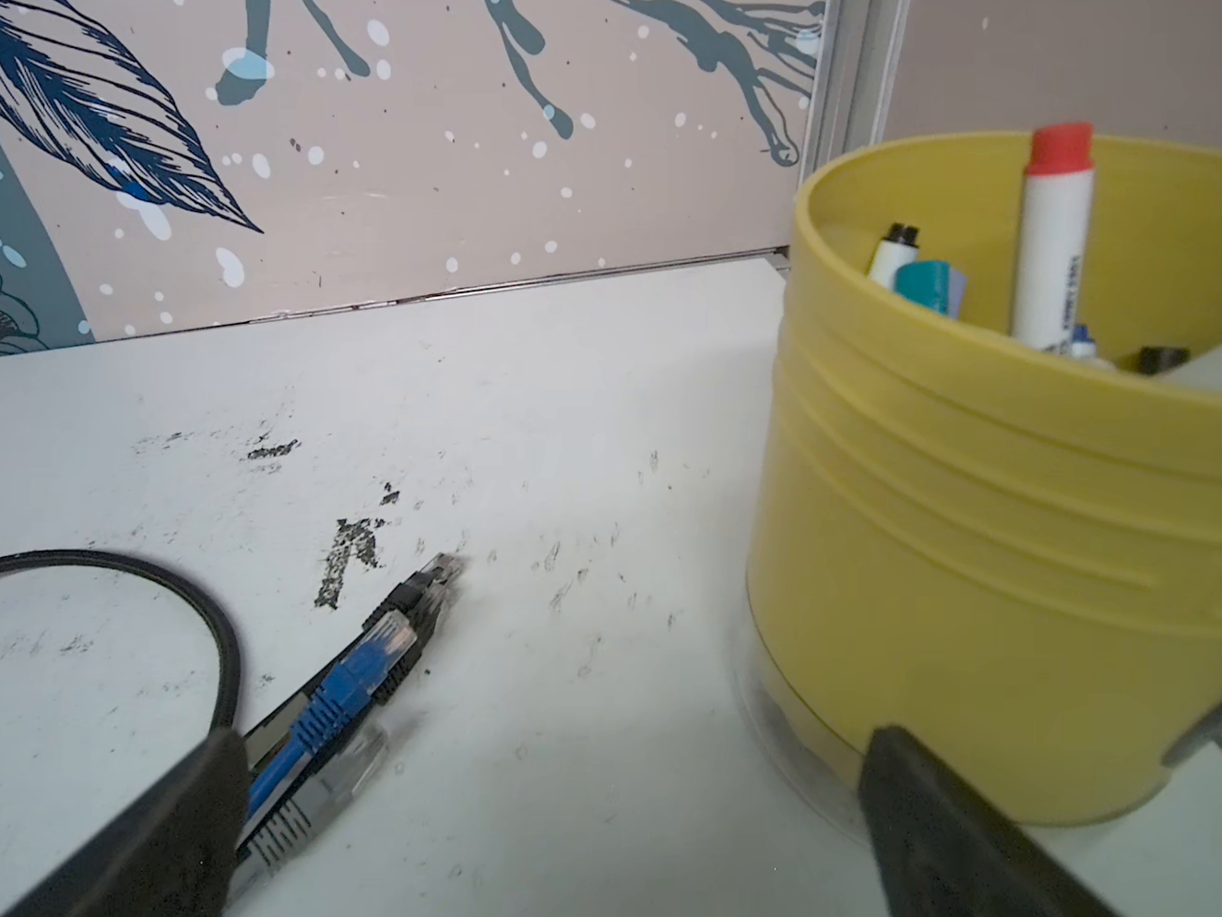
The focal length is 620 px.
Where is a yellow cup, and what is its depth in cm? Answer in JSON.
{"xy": [1019, 576], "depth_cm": 10.6}
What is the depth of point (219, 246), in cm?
45.8
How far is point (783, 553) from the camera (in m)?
0.157
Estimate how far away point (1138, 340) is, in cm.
17.2
